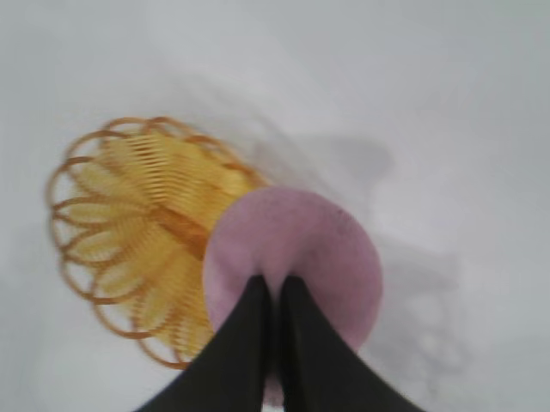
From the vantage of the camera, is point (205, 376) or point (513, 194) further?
point (513, 194)

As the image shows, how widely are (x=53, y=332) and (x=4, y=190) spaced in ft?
0.352

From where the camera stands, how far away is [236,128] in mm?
303

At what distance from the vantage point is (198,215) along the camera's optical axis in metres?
0.300

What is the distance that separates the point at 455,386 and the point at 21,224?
315mm

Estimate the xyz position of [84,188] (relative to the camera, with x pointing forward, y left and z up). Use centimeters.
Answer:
(31.0, 13.5, 0.6)

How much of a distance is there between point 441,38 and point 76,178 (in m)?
0.266

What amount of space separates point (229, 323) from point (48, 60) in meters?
0.299

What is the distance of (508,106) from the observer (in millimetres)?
289

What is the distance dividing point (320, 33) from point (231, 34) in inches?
2.42

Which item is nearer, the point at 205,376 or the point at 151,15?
the point at 205,376

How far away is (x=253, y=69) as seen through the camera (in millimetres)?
304

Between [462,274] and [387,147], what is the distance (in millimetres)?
96

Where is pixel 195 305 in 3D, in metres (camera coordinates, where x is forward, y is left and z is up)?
(0.299, 0.056, -0.074)

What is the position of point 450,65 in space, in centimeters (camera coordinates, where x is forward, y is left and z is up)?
(29.3, -11.4, 8.6)

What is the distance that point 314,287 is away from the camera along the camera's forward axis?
13.0 cm

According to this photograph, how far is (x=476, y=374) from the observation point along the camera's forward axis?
0.285 metres

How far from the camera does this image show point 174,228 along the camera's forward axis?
302 mm

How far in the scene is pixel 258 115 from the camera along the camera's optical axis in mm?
302

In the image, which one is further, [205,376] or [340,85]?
[340,85]

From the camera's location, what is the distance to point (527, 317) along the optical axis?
0.284 metres
